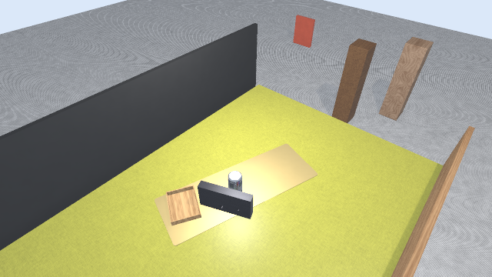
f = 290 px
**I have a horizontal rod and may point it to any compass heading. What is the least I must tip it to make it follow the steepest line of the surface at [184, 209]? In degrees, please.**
0°

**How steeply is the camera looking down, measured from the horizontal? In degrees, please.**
42°

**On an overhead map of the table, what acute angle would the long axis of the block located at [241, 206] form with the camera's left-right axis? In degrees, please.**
19°

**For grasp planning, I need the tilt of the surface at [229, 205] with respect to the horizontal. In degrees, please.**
90°

